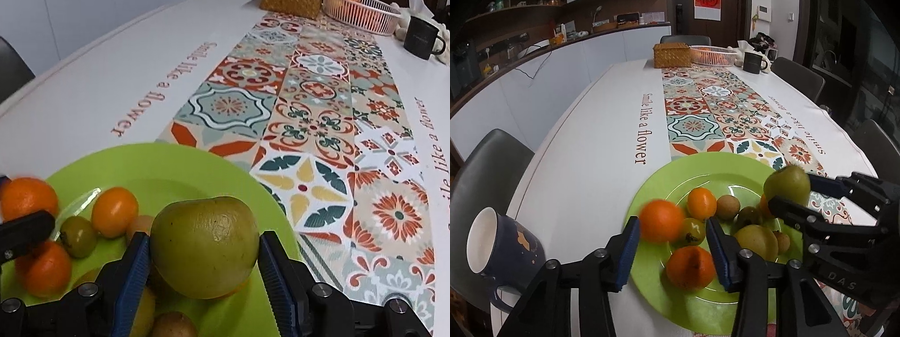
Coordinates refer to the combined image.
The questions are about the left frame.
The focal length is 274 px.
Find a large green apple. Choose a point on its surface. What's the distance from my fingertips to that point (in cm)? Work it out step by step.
Where the fingertips would meet: at (207, 239), depth ≈ 12.9 cm
Large green apple: at (204, 245), depth ≈ 9.9 cm
Ahead = object depth - fingertip depth = 9.9 - 12.9 = -3.0 cm
Right of the fingertips ≈ -0.1 cm
Down from the fingertips ≈ -0.7 cm
Total distance = sqrt(ahead^2 + right^2 + down^2) = sqrt((-3.0)^2 + (-0.1)^2 + (-0.7)^2) = 3.1 cm
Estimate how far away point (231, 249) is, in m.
0.099
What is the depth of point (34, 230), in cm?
12.2
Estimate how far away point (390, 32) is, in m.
0.583
